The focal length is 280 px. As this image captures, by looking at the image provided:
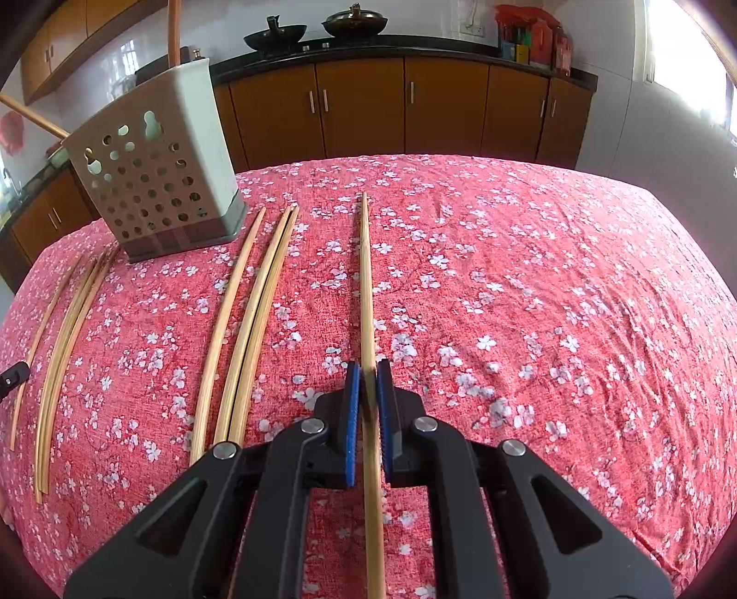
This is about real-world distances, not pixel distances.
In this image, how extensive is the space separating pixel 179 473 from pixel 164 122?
203 millimetres

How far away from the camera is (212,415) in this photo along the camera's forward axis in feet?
0.387

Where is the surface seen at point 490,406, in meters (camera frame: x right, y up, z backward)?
(0.057, -0.050, -0.117)

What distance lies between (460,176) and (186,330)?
0.279 meters

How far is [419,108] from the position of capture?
1.086 metres

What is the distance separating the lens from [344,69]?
2.992 ft

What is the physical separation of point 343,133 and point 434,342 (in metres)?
1.286

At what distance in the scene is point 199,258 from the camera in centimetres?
19.8

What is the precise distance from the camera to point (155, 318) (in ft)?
0.517

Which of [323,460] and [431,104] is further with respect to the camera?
[431,104]

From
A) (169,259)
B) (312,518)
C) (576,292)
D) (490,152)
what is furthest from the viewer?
(490,152)

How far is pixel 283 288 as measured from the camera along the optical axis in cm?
17.2

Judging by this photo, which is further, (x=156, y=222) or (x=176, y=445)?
(x=156, y=222)

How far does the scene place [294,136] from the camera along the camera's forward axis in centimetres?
112.1

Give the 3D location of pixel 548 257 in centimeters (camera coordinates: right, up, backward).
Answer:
(13.7, 3.2, -18.5)

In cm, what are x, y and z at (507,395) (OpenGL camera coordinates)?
(6.7, -4.6, -12.0)

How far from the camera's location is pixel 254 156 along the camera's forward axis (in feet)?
3.802

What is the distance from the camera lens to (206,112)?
0.471 ft

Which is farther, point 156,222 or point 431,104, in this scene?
point 431,104

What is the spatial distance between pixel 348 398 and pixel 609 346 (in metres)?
0.164

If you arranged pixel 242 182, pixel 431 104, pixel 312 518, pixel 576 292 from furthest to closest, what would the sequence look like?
pixel 431 104 → pixel 242 182 → pixel 576 292 → pixel 312 518

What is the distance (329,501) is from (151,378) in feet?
0.409

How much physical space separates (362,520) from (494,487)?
0.208 ft
